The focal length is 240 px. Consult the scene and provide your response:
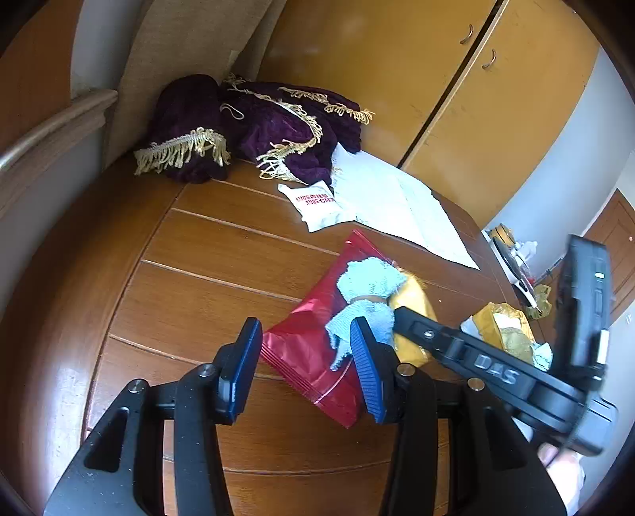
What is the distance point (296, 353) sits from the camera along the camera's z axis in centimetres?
14.0

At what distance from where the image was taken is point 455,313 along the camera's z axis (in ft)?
0.86

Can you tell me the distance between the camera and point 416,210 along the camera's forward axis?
0.41 m

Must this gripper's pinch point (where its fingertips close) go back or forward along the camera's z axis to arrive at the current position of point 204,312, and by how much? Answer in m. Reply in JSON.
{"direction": "forward", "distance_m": 0.022}

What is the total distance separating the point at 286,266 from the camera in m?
0.21

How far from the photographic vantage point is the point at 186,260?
17.2 centimetres

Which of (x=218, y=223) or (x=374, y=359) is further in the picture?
(x=218, y=223)

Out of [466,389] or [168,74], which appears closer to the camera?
[466,389]

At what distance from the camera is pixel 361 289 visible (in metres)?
0.16

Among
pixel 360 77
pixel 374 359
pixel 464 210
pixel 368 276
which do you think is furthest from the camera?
pixel 464 210

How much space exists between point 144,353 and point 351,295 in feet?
0.47

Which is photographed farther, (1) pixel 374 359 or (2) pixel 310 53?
(2) pixel 310 53

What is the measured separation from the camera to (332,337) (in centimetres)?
14.6

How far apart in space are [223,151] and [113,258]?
164 mm

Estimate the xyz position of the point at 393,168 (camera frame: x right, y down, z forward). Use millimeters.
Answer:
(208, -217, 523)

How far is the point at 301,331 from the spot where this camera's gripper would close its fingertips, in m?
0.02

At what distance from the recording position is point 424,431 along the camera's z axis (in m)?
0.05

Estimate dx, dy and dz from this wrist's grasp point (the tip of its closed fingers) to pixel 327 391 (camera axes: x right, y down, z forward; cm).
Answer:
(1.4, 4.6, 0.5)

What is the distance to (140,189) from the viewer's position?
0.641 ft

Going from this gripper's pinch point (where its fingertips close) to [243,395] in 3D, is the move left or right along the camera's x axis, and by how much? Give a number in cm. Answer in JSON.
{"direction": "left", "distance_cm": 2.1}

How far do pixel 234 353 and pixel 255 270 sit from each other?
111 mm

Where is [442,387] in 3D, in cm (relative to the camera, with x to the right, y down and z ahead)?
(4.9, 4.6, 6.9)

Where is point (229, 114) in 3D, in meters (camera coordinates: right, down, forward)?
(-0.094, -0.179, 0.253)

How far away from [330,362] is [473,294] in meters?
0.30

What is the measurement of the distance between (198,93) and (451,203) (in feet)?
2.12

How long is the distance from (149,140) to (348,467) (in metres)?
0.34

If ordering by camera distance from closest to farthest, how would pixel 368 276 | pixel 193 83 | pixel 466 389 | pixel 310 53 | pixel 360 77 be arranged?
pixel 466 389 → pixel 368 276 → pixel 193 83 → pixel 310 53 → pixel 360 77
